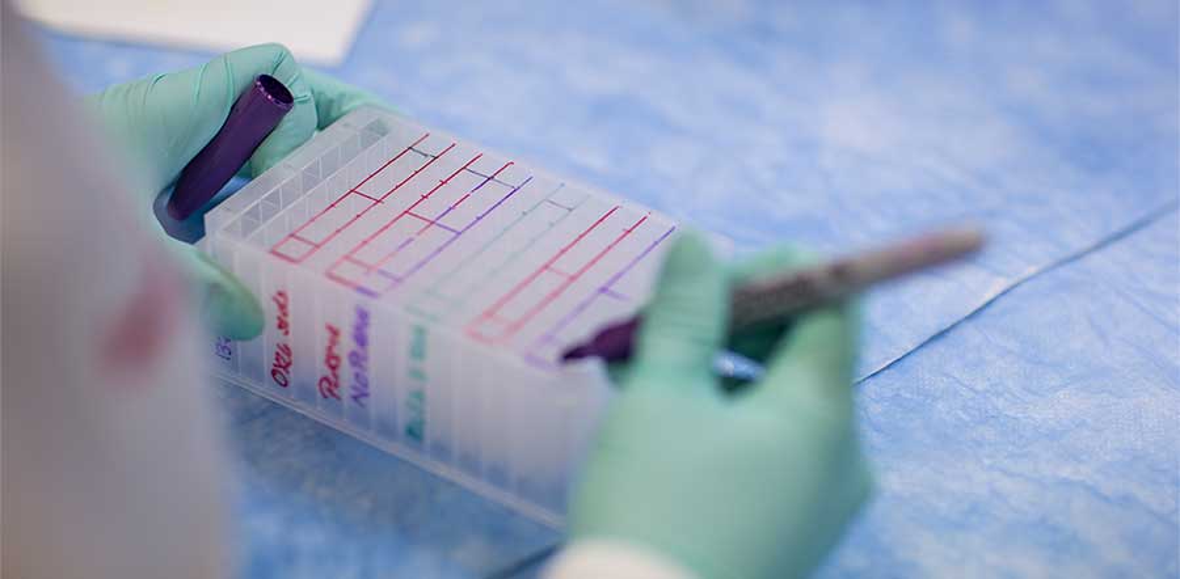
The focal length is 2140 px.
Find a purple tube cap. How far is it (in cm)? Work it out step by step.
Location: (231, 146)
Edge pixels: (172, 218), (281, 83)
Size in pixels = √((281 - 172)² + (218 - 83)²) = 174 px
Actual size ≈ 5.6 cm
Depth = focal length × actual size / size in pixels = 2140 × 5.6 / 174 = 68.9 cm
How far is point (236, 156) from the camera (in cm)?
69.0
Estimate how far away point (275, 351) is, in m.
0.67
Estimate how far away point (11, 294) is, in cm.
52.2
